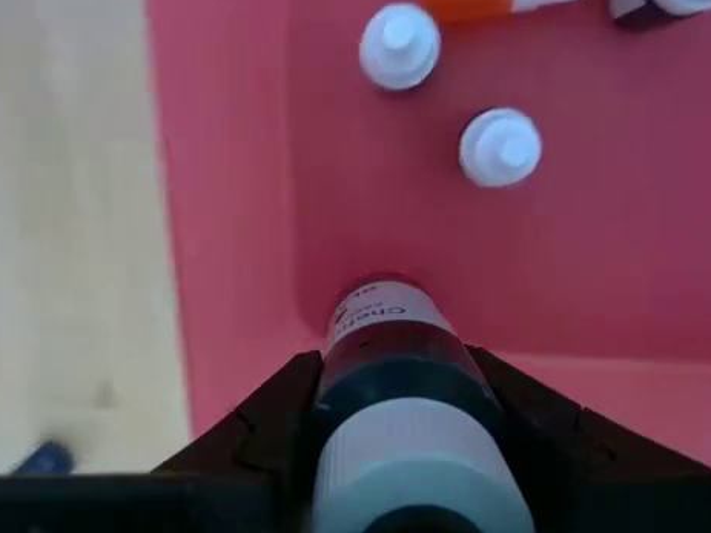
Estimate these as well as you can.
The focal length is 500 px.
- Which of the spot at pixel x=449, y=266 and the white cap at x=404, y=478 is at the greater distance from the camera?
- Farther: the spot at pixel x=449, y=266
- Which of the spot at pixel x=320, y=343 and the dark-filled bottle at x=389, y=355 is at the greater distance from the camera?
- Farther: the spot at pixel x=320, y=343
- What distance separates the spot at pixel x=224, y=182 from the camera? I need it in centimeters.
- 16.4cm from the camera.
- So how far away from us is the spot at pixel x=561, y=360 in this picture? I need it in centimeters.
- It's roughly 17.1cm from the lens.
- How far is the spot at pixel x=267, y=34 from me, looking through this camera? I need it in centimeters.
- Estimated at 15.0cm.
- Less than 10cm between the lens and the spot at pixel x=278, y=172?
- No
